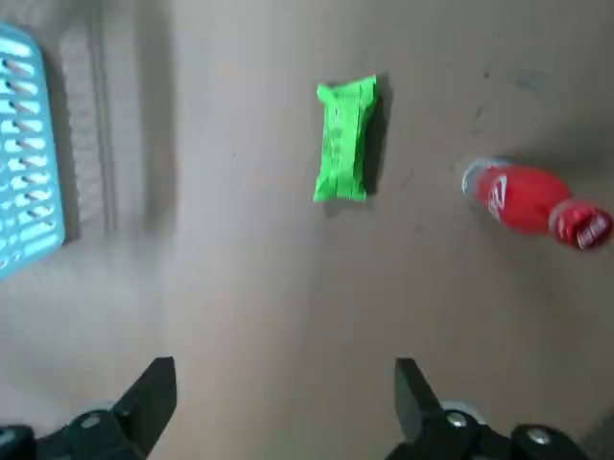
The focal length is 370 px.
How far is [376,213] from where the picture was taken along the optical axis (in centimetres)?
41.8

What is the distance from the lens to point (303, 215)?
1.407ft

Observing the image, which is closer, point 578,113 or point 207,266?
point 578,113

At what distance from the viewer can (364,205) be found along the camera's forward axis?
0.417m

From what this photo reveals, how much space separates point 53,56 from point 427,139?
16.58 inches

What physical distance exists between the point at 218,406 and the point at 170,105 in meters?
0.404

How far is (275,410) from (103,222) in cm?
33.8

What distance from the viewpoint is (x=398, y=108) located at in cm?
38.5

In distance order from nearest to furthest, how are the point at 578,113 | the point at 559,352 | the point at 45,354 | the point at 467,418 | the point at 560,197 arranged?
the point at 467,418
the point at 560,197
the point at 578,113
the point at 559,352
the point at 45,354

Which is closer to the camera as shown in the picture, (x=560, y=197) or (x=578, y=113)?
(x=560, y=197)

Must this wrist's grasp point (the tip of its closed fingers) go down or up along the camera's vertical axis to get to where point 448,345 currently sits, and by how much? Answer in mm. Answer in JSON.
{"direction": "down", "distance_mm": 85}

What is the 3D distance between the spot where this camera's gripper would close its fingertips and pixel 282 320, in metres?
0.321

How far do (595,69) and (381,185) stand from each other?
0.227m

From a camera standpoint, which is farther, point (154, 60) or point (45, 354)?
point (45, 354)

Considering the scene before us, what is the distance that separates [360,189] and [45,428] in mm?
610

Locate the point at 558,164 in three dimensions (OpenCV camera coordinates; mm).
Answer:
(259, -70, 381)

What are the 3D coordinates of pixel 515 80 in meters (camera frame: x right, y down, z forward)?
(0.205, -0.149, 0.364)

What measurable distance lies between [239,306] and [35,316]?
0.297 m

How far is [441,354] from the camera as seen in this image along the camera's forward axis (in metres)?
0.457

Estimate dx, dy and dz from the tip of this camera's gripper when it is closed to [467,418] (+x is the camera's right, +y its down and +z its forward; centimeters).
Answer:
(4.9, -0.7, -6.1)

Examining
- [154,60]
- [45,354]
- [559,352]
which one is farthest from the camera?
[45,354]

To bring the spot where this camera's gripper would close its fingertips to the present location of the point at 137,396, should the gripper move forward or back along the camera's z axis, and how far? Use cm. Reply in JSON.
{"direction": "back", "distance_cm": 4.6}

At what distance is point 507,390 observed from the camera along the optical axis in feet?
1.510

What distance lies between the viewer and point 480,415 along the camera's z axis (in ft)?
1.554

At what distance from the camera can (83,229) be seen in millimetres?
467

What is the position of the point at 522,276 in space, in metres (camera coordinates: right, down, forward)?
(0.242, 0.051, 0.418)

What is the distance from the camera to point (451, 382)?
0.467 meters
